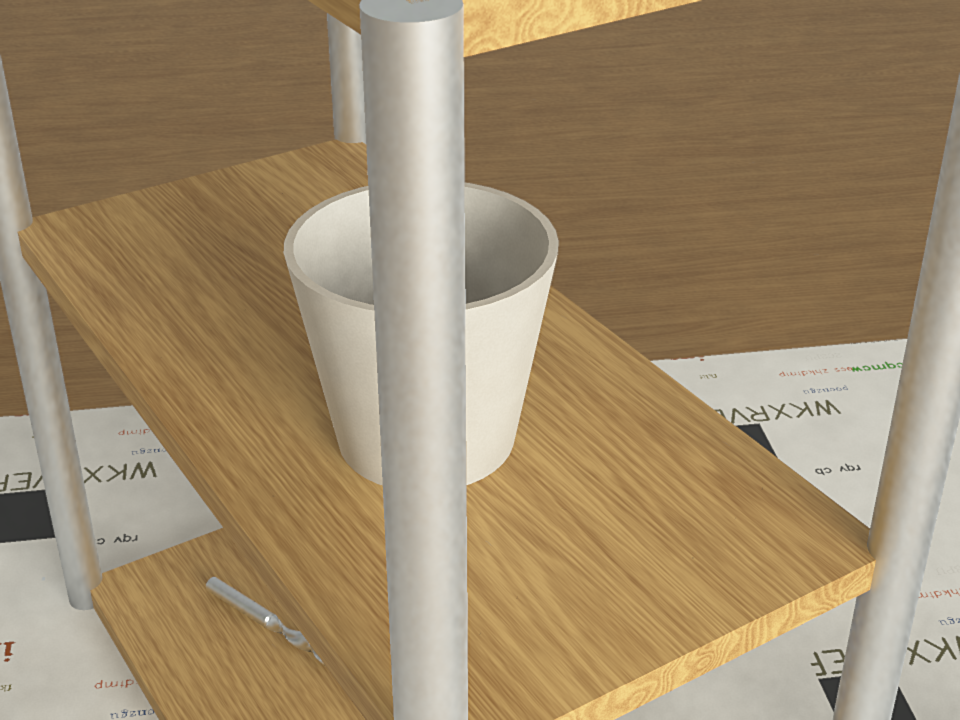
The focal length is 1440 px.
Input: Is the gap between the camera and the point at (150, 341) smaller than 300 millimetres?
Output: No.
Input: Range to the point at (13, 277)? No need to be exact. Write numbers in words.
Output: Six hundred twenty-nine millimetres.
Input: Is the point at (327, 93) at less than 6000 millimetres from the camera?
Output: Yes.
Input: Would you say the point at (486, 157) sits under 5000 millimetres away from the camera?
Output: Yes.
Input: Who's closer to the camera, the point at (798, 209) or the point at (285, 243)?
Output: The point at (285, 243).
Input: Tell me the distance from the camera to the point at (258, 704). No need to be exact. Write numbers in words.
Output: Six hundred seventy millimetres.
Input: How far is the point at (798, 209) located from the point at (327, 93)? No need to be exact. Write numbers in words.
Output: One thousand ninety-four millimetres.
